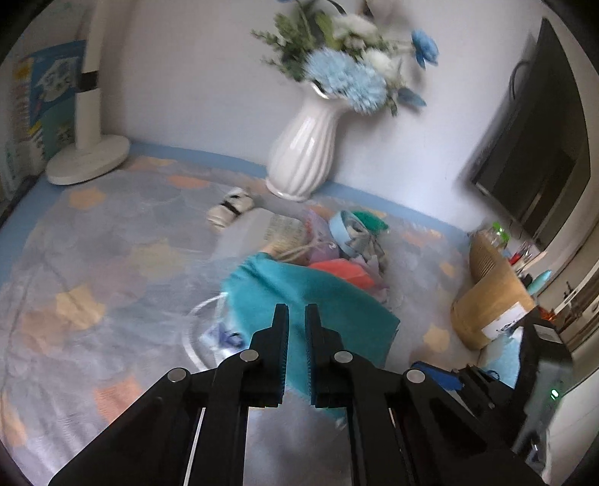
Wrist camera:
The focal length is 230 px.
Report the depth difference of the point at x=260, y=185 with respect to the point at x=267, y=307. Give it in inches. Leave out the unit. 7.7
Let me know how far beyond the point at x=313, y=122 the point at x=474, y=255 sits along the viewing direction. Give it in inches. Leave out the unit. 4.6
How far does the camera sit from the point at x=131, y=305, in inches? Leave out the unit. 5.8
